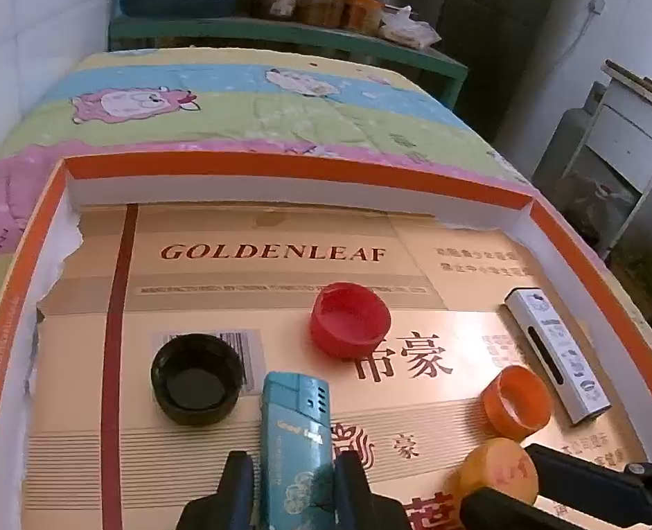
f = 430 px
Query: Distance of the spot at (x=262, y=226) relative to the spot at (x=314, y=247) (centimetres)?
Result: 2.9 cm
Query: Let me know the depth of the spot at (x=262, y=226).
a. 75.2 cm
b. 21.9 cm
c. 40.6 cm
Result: b.
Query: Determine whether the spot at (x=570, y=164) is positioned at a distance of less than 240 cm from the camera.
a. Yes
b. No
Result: a.
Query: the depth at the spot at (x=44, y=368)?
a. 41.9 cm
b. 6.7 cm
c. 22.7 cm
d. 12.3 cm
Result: d.
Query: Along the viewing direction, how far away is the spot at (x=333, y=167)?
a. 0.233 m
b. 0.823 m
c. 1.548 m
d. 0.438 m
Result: a.
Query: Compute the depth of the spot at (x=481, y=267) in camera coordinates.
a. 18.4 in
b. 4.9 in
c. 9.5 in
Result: c.
